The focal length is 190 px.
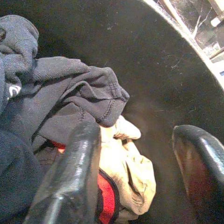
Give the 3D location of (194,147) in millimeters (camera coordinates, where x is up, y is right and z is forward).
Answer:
(-14, 33, 75)

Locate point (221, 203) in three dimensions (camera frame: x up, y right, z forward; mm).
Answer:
(-29, 35, 59)

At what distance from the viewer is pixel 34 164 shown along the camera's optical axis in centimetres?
15.6

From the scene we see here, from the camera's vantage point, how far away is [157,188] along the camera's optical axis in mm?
279

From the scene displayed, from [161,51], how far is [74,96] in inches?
4.81

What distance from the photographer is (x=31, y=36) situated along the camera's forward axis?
0.172 meters

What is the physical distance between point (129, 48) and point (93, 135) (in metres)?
0.191

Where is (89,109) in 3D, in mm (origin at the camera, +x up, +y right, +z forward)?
(3, -27, 235)

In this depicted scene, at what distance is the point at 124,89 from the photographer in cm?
29.4

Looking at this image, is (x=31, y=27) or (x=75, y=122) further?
(x=75, y=122)

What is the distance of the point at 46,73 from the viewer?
0.626ft

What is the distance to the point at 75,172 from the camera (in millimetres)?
62

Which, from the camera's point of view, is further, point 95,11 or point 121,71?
point 121,71

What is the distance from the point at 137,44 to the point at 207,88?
102 mm

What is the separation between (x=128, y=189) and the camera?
246mm

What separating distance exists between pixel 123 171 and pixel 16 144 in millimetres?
148

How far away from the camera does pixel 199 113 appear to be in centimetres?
24.7

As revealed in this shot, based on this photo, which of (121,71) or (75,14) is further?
(121,71)

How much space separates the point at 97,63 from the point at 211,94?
0.502 feet

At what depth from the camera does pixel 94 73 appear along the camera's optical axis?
235 mm
